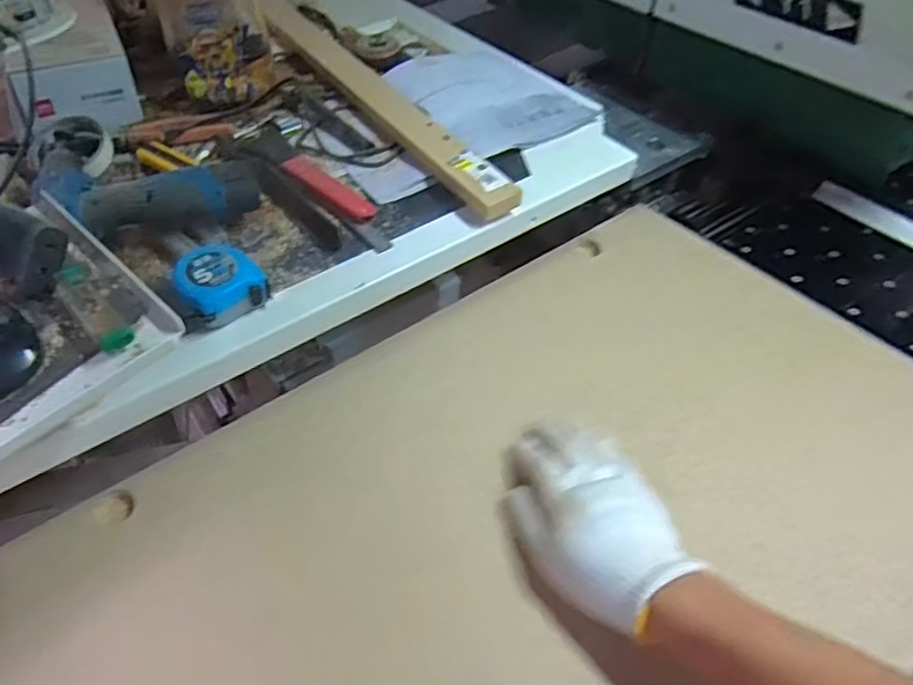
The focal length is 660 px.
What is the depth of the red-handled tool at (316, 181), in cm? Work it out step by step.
Edge pixels: (252, 136), (392, 244)
True size parallel to the image plane: about 18.0 cm
Apparent size = sqrt((392 - 252)^2 + (244 - 136)^2) = 177 px
Distance = focal length * true size / apparent size = 660 * 18.0 / 177 = 67.1 cm
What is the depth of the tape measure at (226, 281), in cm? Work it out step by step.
Edge pixels: (178, 305), (261, 267)
True size parallel to the image plane: about 7.7 cm
Apparent size = sqrt((261 - 178)^2 + (305 - 267)^2) = 91 px
Distance = focal length * true size / apparent size = 660 * 7.7 / 91 = 55.8 cm
